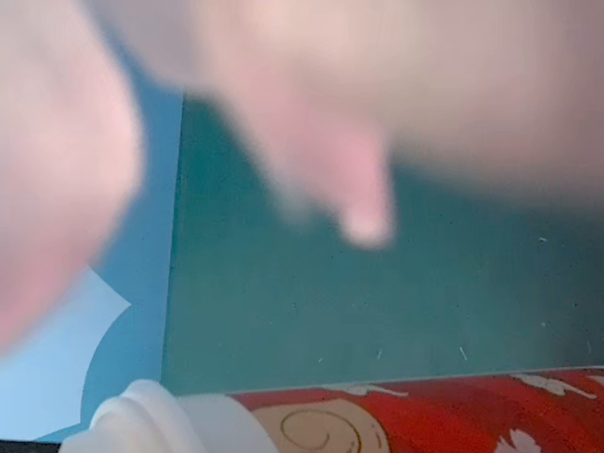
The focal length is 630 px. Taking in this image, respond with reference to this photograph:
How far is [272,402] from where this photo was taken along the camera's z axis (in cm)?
13.1

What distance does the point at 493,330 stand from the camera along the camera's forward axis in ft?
0.860

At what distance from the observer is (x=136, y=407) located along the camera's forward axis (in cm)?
11.7

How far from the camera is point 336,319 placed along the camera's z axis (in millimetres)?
343

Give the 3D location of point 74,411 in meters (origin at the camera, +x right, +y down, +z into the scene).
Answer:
(-0.216, 0.163, 0.566)

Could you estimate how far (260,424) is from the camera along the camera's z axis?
0.122m

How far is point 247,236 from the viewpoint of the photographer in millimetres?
405

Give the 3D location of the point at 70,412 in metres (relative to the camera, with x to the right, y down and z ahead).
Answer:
(-0.218, 0.163, 0.562)

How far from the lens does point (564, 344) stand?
0.237 m

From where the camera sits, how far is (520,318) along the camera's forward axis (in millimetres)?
252

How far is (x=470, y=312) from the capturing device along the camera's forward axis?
10.73 inches
